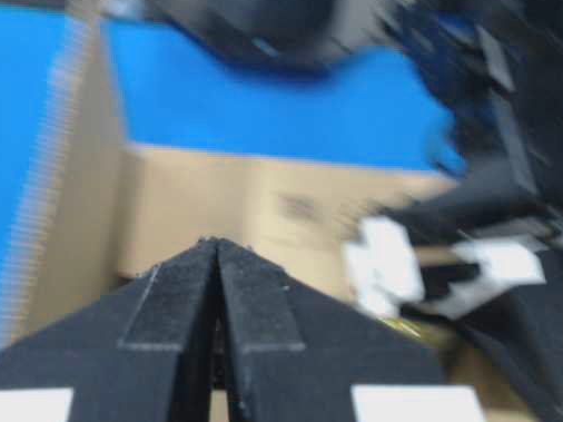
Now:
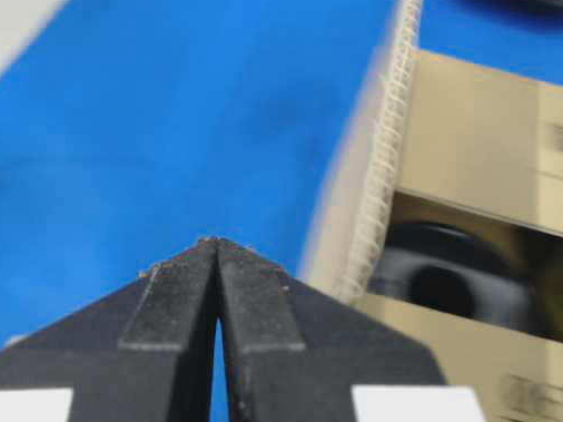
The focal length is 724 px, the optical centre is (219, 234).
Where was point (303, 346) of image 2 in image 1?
on the gripper
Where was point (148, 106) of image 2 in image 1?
out of view
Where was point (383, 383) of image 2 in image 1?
on the gripper
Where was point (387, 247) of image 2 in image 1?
hidden
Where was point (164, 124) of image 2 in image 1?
out of view
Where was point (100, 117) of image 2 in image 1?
out of view
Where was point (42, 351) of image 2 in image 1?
on the gripper
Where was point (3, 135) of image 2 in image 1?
out of view
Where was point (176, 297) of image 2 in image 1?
on the gripper
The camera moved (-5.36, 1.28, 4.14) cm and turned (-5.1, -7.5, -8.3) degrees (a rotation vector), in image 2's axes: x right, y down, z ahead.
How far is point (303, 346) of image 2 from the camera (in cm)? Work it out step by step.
Same point in image 1: it moves with the camera, so can't triangulate
Depth ≈ 8.5 cm
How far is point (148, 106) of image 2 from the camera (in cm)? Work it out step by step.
Same point in image 1: out of view, so can't triangulate
Depth ≈ 48.9 cm
